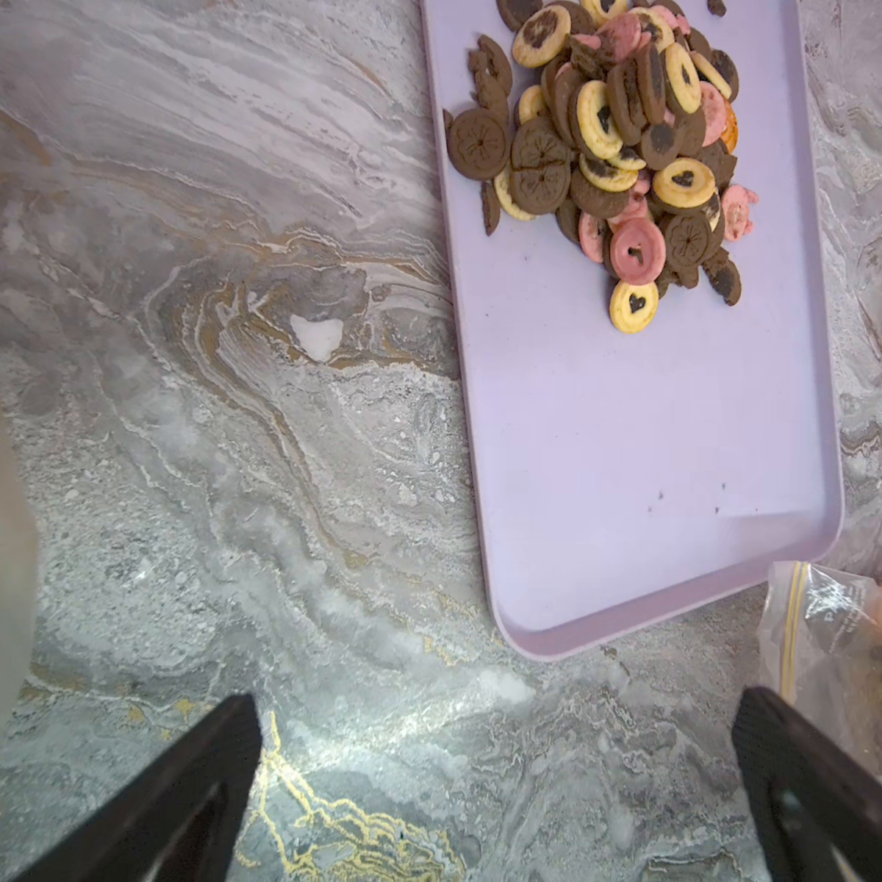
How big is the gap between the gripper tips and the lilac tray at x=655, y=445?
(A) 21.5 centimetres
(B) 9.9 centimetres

A

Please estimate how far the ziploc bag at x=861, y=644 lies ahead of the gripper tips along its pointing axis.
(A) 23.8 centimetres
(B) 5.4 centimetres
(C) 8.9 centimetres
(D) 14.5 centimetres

D

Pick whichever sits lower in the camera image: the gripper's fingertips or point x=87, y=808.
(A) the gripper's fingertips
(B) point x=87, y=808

B

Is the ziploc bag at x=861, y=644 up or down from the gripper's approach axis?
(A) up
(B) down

B

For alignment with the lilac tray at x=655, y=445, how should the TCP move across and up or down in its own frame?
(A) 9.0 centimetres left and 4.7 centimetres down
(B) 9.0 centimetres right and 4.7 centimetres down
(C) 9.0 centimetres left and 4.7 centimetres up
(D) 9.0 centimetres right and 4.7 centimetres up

B

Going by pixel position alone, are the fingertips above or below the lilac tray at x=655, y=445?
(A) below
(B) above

A

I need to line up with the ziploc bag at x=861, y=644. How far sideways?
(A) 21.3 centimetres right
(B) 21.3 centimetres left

A

